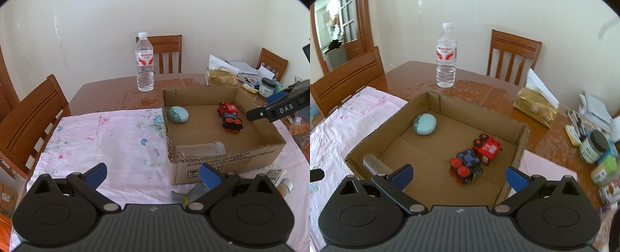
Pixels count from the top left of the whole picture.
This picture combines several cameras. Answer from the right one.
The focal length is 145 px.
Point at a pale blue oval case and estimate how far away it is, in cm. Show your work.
Position in the image: (425, 123)
Edges: (412, 124), (436, 124)
Size in pixels = 436 − 412 = 24 px
Actual size ≈ 5.3 cm
Depth = focal length × actual size / size in pixels = 145 × 5.3 / 24 = 32.0 cm
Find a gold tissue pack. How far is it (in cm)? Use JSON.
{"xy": [535, 108], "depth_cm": 36.2}
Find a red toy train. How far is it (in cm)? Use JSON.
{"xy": [487, 148], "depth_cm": 26.1}
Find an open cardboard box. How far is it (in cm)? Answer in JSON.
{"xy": [434, 96], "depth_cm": 33.2}
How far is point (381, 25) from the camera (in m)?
1.236
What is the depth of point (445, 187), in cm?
23.5
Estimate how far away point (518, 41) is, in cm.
83.3
